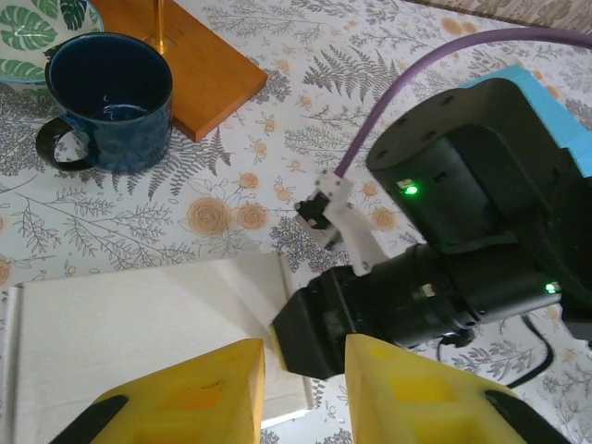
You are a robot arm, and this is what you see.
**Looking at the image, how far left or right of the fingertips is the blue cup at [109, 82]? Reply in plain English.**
Best guess: 17.2 cm to the left.

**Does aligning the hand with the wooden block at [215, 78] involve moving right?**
no

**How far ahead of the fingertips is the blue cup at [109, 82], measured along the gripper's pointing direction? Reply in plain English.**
27.2 cm along the approach axis.

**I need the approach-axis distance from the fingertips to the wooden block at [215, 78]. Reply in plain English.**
35.0 cm along the approach axis.

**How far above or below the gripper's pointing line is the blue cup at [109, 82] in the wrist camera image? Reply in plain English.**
The blue cup at [109, 82] is 4.5 cm up.

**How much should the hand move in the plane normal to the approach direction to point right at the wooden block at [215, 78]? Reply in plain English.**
Move the gripper 9.5 cm to the left and 4.3 cm up.

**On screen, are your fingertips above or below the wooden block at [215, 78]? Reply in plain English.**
The fingertips appear below the wooden block at [215, 78] in the camera image.

